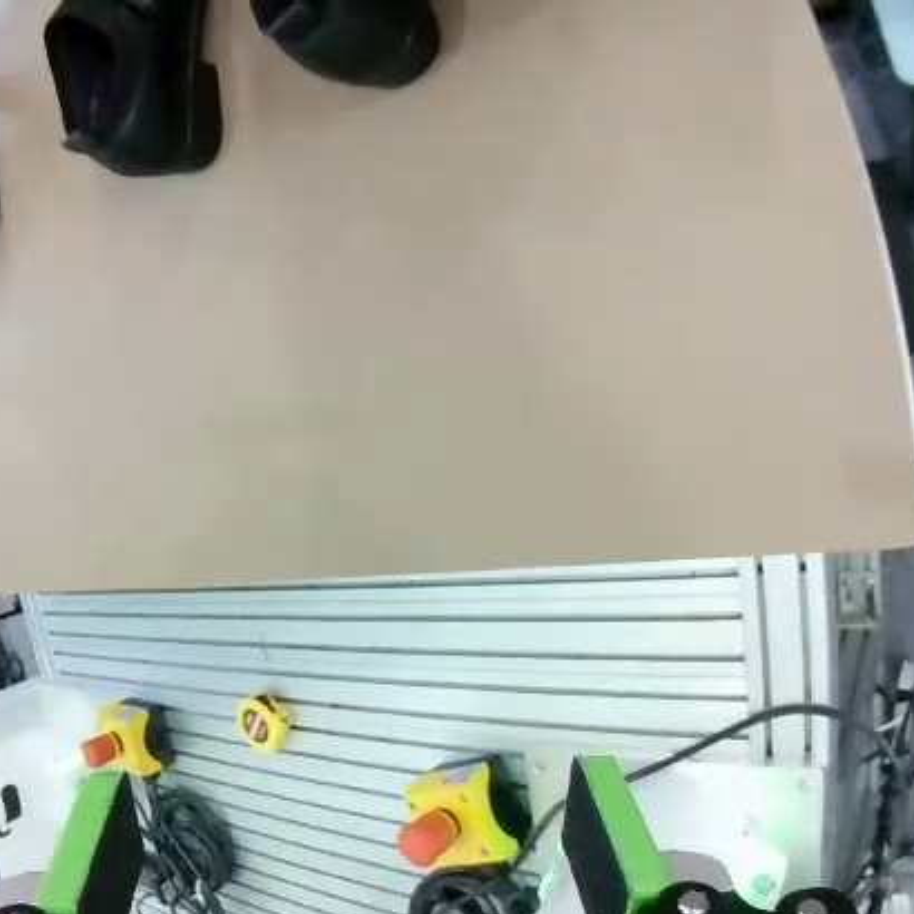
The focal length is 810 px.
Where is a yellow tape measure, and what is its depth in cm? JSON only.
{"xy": [261, 718], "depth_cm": 82.0}
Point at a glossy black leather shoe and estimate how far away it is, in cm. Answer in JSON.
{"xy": [139, 88], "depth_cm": 43.3}
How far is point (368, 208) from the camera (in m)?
0.444
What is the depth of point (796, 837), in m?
0.485
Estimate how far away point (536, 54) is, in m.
0.353
